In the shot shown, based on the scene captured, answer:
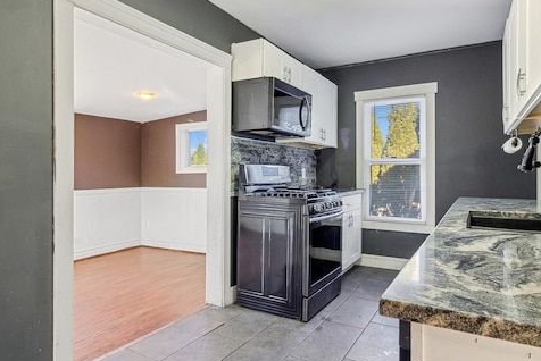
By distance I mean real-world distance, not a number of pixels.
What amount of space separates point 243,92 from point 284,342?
6.46 feet

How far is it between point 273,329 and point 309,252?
612 mm

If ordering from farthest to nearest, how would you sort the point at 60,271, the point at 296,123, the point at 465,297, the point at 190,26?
the point at 296,123 > the point at 190,26 > the point at 60,271 > the point at 465,297

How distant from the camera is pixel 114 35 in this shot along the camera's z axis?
8.88 feet

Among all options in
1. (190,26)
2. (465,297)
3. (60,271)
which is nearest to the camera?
(465,297)

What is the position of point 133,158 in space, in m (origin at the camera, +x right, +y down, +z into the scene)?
(-2.27, -0.37, 5.75)

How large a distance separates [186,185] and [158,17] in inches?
132

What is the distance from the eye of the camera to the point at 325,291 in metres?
2.90

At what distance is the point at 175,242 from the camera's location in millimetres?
5354

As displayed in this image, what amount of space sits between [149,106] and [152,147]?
100 cm

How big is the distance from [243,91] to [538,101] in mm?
2067

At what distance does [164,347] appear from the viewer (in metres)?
2.25

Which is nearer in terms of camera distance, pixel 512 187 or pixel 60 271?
pixel 60 271

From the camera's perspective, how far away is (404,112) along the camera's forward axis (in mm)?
3941

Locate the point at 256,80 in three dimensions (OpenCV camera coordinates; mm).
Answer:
(-119, -853, 2888)

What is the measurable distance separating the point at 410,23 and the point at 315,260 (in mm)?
2239

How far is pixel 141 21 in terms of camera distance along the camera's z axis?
2.12 m

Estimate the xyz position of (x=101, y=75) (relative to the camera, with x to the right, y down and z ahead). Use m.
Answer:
(-1.78, -1.11, 3.64)

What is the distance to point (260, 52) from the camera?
9.33ft

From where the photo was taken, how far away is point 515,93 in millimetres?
2039

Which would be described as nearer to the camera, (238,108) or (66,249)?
(66,249)

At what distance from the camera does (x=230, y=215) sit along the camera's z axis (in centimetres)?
296

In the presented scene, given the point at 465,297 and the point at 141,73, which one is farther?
the point at 141,73
